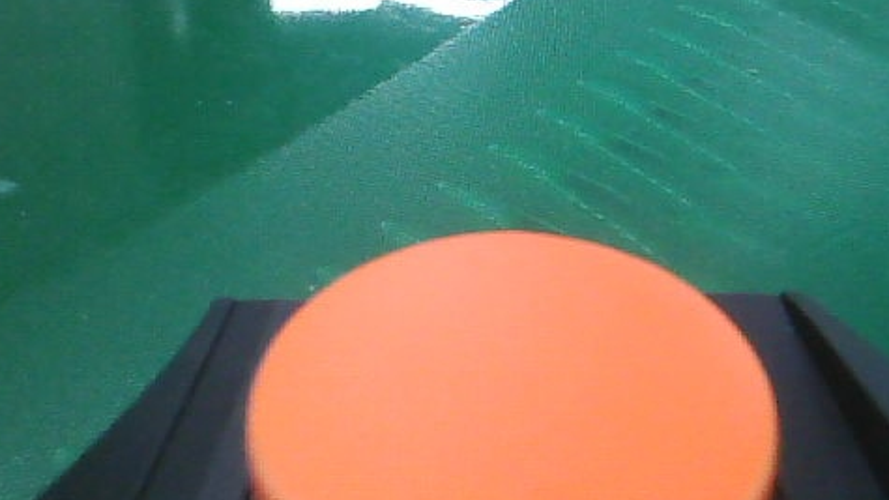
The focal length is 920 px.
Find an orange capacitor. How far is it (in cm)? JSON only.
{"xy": [506, 412], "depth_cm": 7.9}
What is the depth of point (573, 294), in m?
0.092
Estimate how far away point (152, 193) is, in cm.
25.2
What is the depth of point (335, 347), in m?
0.085
